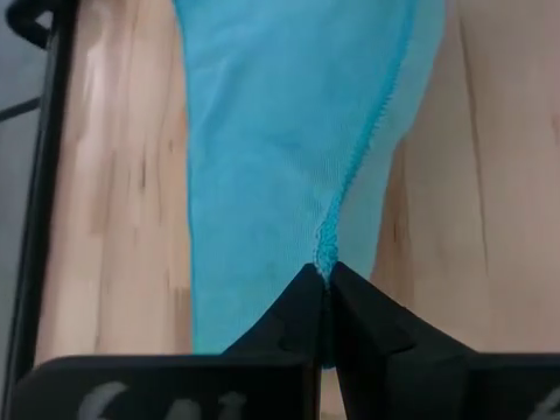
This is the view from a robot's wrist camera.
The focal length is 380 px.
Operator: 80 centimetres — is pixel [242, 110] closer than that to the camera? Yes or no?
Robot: Yes
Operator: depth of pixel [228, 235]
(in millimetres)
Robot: It's about 317 millimetres away.
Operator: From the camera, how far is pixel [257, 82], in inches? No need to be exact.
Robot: The depth is 13 inches.
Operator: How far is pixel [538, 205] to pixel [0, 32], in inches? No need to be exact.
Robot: They're about 128 inches apart.
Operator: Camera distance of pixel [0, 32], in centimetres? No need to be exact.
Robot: It's 251 centimetres away.
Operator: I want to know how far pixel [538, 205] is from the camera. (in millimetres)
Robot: Pixel [538, 205] sits about 219 millimetres away.
